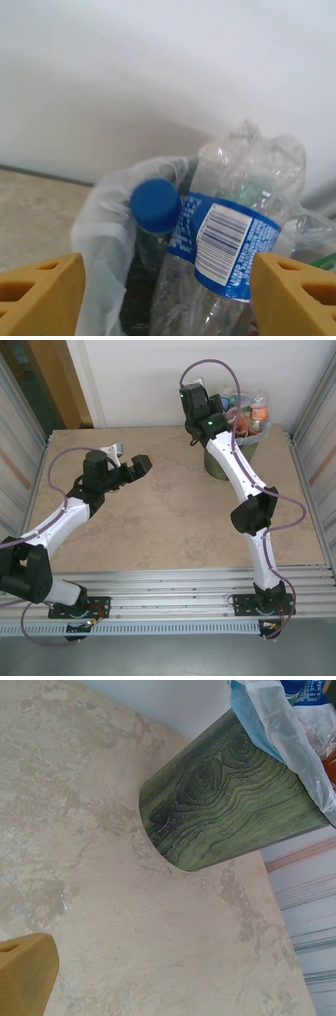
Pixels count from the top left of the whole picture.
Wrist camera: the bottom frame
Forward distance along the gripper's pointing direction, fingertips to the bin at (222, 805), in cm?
28.6 centimeters
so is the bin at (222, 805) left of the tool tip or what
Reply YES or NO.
NO
